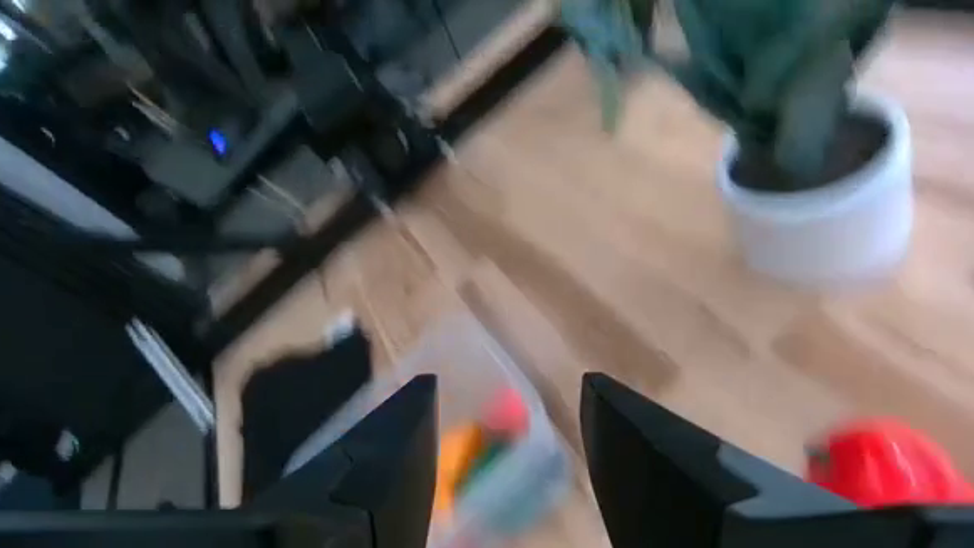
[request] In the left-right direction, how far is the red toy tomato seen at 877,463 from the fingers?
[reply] 16.0 cm right
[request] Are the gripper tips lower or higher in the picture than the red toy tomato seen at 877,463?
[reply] higher
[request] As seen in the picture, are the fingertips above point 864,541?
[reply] yes
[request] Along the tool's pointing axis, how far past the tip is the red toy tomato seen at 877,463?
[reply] around 9.0 cm
